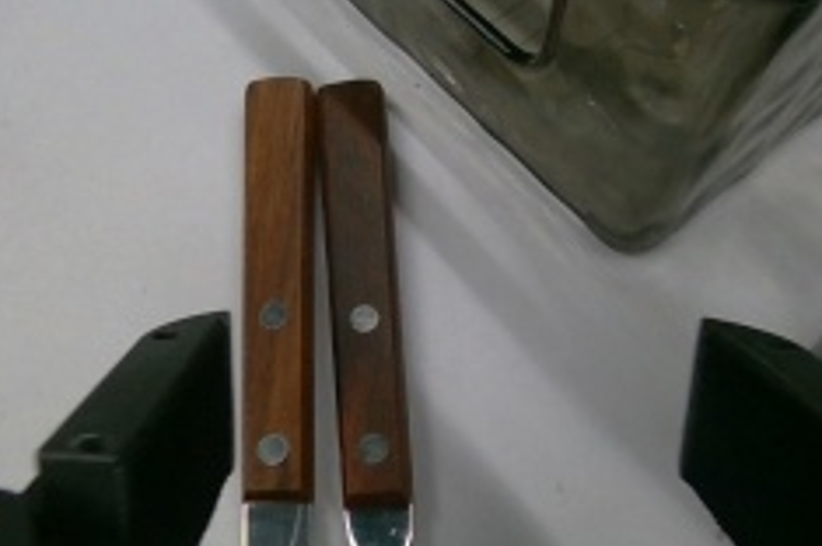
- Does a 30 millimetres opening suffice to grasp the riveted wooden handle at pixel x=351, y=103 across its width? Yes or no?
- yes
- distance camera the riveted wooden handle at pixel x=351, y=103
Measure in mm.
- I'd say 174 millimetres.
